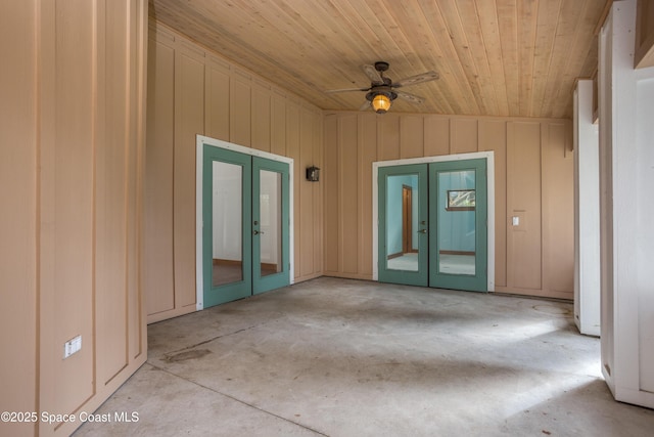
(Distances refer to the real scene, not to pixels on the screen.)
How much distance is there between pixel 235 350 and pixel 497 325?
313cm

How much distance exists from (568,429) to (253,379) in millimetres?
2222

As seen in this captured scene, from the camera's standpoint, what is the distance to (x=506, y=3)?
9.64 feet

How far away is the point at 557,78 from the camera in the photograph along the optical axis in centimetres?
424

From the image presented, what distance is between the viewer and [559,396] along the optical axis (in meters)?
2.55

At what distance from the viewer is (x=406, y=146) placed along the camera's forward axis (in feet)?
22.5

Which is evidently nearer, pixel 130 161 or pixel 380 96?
pixel 130 161

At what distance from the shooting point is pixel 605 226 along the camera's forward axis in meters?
2.65

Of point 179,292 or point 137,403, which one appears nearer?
point 137,403

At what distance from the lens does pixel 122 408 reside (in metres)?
2.39

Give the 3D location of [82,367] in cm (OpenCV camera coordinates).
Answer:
(-156, 95, 219)

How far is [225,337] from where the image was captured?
3824 millimetres

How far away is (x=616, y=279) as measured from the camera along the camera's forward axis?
2.47 metres

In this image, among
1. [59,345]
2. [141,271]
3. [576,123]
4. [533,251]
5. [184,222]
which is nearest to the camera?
[59,345]

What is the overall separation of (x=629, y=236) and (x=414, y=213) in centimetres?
432

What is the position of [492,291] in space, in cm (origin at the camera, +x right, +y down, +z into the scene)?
(291, 128, 607)

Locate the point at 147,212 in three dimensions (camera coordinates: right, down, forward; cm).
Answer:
(-219, -8, 421)

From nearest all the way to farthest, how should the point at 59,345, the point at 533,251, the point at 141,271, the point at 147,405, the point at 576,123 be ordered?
the point at 59,345, the point at 147,405, the point at 141,271, the point at 576,123, the point at 533,251

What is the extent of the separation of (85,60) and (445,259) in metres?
5.89

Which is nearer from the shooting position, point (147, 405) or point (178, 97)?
point (147, 405)

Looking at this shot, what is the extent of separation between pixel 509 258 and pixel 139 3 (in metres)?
6.19

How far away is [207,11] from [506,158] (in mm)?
5107

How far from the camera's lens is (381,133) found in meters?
7.09
